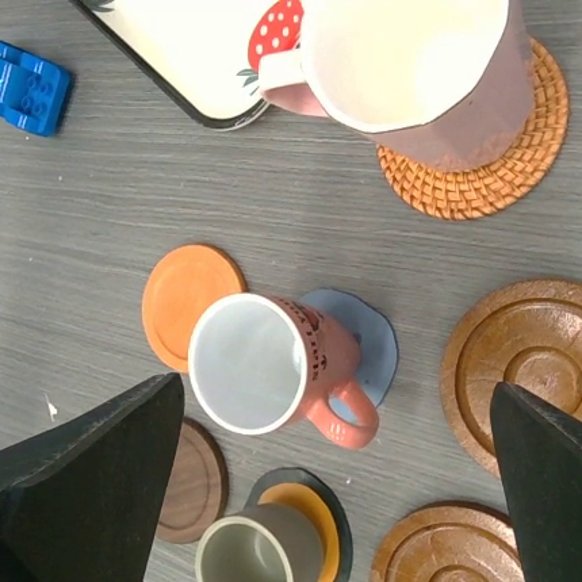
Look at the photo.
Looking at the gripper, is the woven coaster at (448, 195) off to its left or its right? Pretty sure it's right.
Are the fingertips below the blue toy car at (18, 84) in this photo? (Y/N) Y.
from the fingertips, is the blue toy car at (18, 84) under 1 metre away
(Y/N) Y
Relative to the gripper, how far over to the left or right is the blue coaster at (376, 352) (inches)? Roughly 0.9 inches to the right for the blue coaster at (376, 352).
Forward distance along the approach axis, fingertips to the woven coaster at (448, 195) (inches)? 7.2 inches in the pointing direction.
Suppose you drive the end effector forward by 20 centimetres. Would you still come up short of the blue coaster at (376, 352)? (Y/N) N
